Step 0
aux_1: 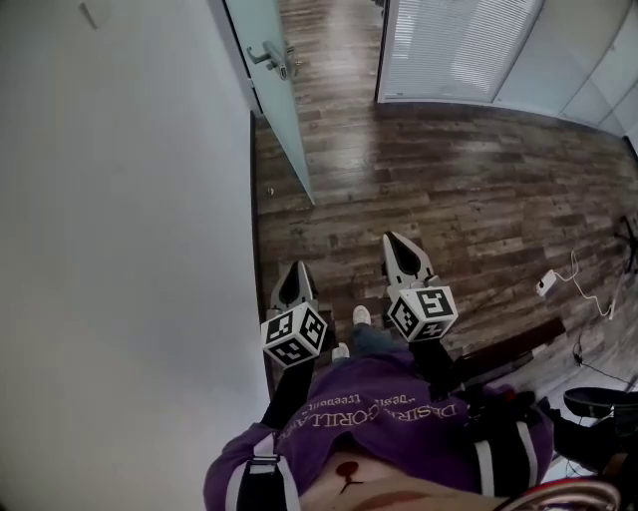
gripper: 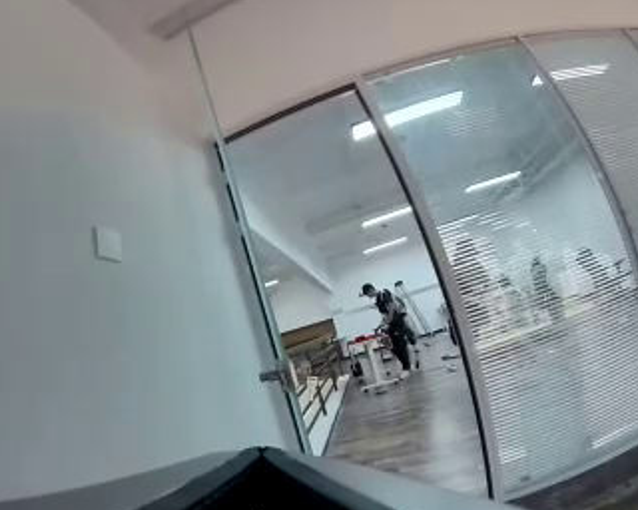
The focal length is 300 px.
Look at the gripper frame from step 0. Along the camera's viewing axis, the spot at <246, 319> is 1.42 meters out.
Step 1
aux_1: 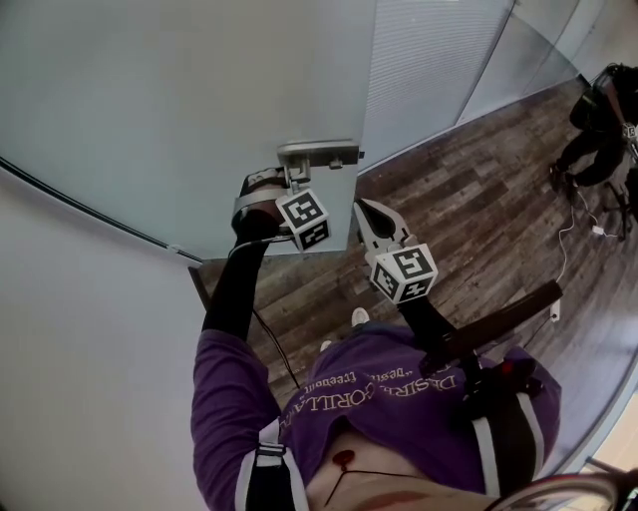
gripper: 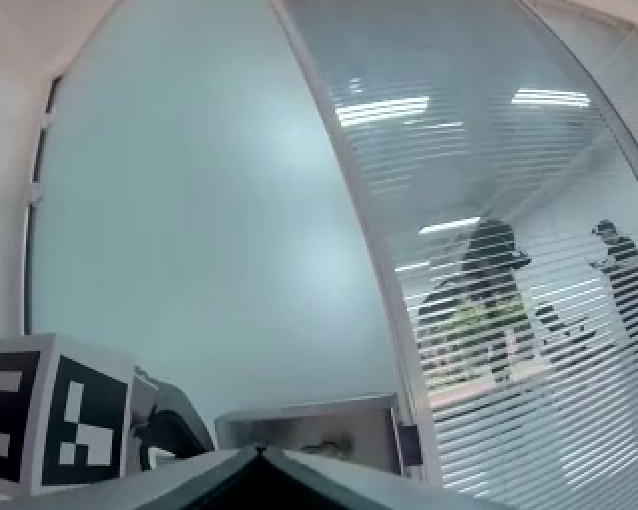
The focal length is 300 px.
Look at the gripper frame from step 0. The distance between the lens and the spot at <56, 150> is 0.60 meters.
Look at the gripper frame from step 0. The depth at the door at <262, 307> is 1.51 meters.
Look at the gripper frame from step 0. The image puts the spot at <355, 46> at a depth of 1.70 meters.
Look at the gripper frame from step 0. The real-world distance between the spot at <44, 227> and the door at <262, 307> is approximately 1.11 meters.
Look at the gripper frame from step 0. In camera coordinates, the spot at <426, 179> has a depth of 1.50 meters.
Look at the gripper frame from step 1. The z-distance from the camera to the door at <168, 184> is 0.69 meters.
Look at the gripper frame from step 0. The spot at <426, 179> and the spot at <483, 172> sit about 0.30 meters from each other.
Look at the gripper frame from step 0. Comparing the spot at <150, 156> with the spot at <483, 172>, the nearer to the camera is the spot at <150, 156>.
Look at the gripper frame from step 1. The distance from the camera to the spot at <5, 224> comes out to 0.61 meters.
